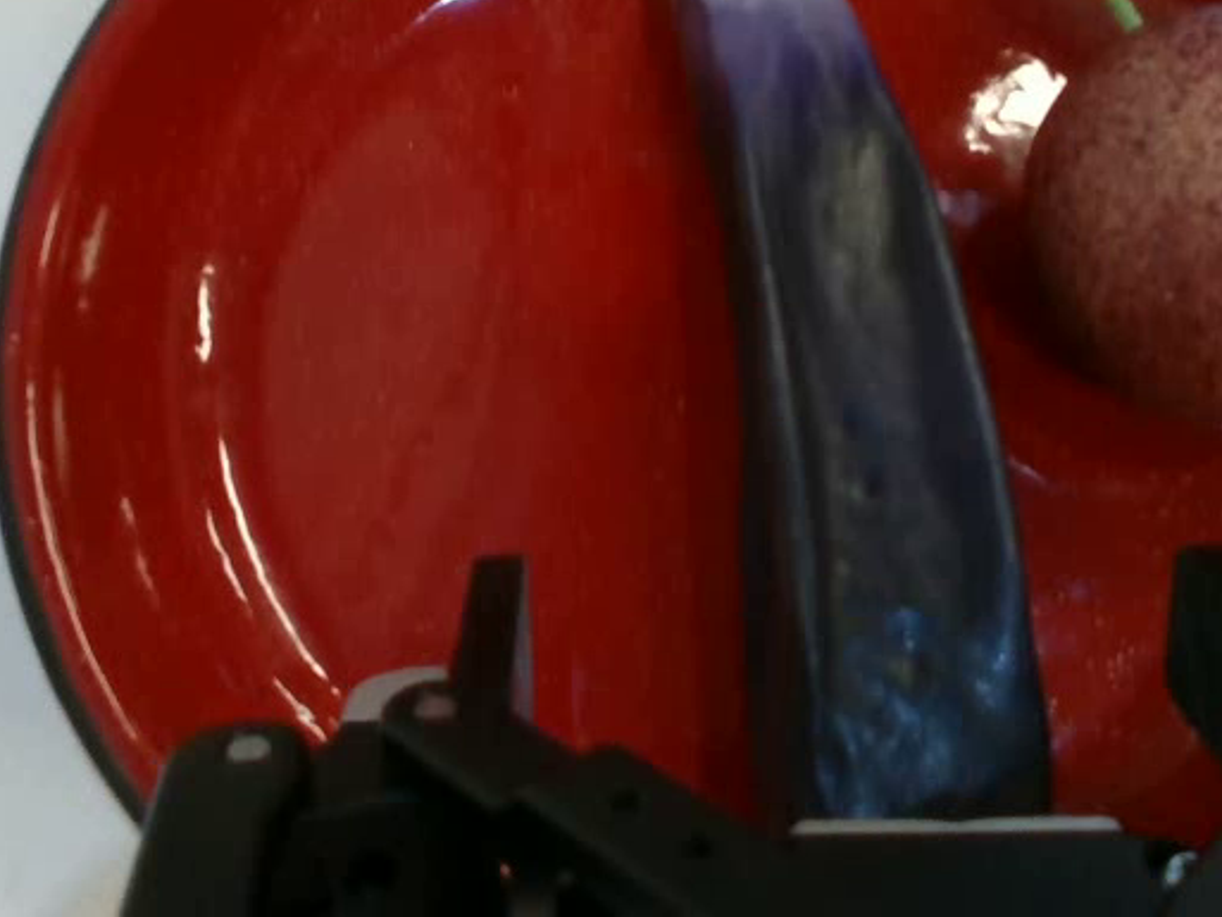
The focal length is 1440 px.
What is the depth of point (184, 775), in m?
0.12
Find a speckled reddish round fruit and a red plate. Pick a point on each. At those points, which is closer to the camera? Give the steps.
Speckled reddish round fruit: pixel (1192, 215), depth ≈ 21.0 cm
Red plate: pixel (289, 394), depth ≈ 26.1 cm
Compare the depths: 21.0 < 26.1
Closer: speckled reddish round fruit
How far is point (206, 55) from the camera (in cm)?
26.4
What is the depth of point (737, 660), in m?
0.24
